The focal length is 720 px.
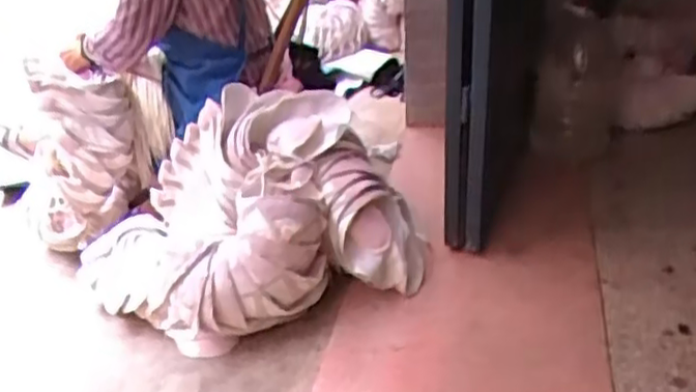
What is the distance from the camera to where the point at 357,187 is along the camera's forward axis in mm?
1453

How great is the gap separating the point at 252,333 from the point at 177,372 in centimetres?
16.2

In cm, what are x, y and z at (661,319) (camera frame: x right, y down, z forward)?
(61.2, 24.2, 140.8)

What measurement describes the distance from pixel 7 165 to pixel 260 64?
854mm

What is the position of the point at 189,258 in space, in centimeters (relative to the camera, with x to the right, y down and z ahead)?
(-29.5, 11.6, 133.6)

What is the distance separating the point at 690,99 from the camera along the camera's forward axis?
86.17 inches

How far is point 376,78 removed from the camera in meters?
2.74

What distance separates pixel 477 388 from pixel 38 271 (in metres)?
1.15

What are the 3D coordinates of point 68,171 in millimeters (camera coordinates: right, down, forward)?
(-636, -55, 1642)

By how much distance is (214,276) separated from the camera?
52.57 inches

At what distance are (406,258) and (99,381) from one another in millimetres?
653

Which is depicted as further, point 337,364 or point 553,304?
point 553,304

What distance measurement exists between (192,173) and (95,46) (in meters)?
0.48

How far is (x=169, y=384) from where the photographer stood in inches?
54.08

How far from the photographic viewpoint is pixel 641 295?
1.48 m

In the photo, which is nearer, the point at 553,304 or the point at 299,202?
the point at 299,202

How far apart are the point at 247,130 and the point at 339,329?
450 mm

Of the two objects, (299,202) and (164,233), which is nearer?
(299,202)

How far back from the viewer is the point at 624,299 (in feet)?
4.83

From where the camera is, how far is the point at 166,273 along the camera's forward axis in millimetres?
1363

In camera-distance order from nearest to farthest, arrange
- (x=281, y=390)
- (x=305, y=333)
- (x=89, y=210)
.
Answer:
(x=281, y=390) < (x=305, y=333) < (x=89, y=210)

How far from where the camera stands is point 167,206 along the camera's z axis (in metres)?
1.52

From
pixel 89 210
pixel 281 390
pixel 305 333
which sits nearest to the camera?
pixel 281 390
